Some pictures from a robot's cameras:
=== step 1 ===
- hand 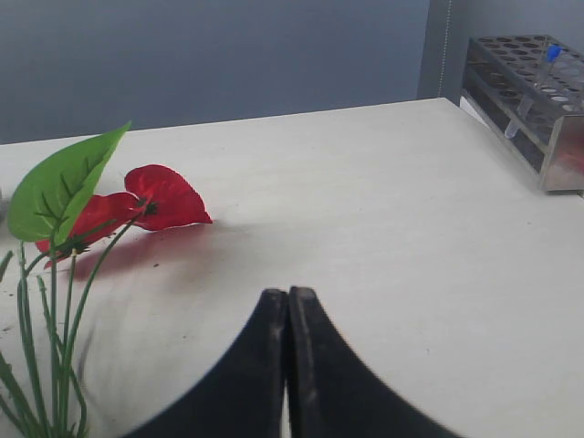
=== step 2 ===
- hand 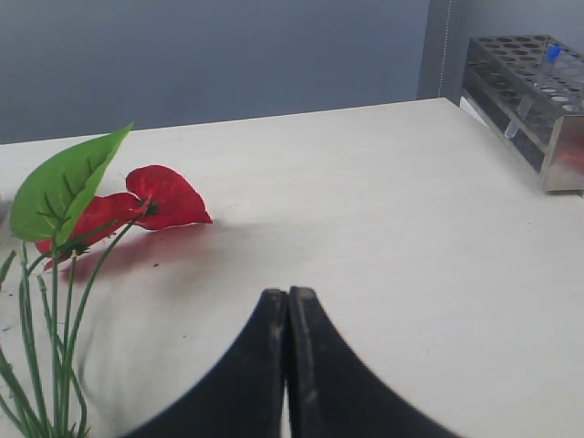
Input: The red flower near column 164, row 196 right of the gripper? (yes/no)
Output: No.
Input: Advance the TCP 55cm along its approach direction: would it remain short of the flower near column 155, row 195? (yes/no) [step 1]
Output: No.
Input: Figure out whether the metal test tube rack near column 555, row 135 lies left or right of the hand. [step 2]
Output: I'd say right.
